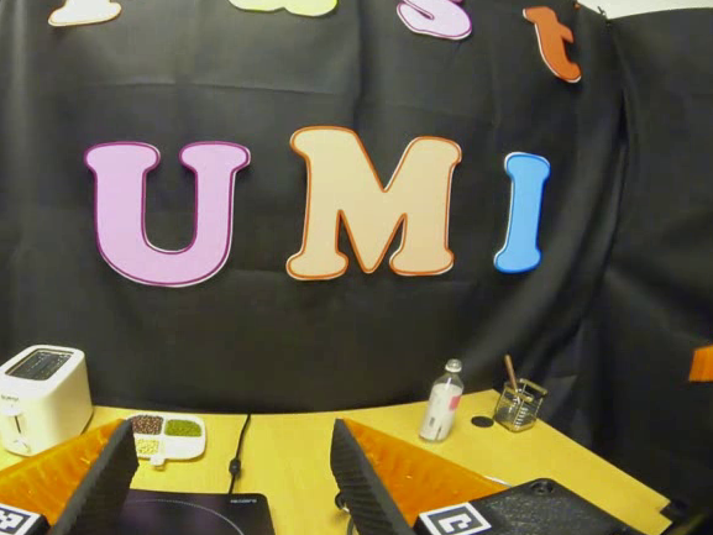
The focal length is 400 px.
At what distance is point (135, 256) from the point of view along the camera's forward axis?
60.7cm

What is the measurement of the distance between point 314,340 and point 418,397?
1.009ft

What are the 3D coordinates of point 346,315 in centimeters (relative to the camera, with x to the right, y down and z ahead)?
(-1.7, 10.5, 75.8)

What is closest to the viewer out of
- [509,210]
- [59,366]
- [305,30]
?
[59,366]

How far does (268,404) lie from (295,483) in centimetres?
24.5

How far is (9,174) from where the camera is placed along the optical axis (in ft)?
1.650

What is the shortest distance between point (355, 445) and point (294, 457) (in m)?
0.564

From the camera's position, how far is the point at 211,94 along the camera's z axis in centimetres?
61.1

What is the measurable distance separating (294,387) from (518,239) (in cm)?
61.4

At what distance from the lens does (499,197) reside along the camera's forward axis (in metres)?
0.844

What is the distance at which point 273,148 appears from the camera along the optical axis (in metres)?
0.662

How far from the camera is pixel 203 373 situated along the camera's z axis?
0.683 metres

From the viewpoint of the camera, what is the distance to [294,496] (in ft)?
1.618

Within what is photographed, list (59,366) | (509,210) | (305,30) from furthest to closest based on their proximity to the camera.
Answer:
(509,210)
(305,30)
(59,366)

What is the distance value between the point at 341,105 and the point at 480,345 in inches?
25.89

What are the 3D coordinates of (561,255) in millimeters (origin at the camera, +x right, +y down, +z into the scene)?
(538, -28, 924)

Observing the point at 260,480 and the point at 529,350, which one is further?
the point at 529,350

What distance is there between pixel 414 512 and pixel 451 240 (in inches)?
29.95

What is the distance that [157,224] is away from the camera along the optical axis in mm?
614

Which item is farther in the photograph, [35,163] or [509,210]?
[509,210]

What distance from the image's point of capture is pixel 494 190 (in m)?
0.837

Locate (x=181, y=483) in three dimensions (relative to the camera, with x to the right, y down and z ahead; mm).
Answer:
(-228, 372, 463)

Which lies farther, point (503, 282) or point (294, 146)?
point (503, 282)
